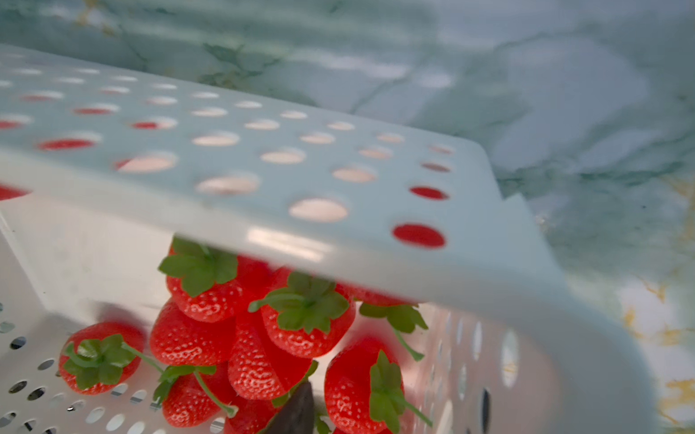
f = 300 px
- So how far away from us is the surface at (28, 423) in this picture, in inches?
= 7.4
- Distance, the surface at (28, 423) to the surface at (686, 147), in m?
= 0.331
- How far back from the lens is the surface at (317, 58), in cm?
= 10.6
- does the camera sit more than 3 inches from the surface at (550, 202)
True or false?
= True
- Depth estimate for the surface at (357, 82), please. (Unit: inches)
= 4.1
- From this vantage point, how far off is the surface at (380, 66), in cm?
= 10.1
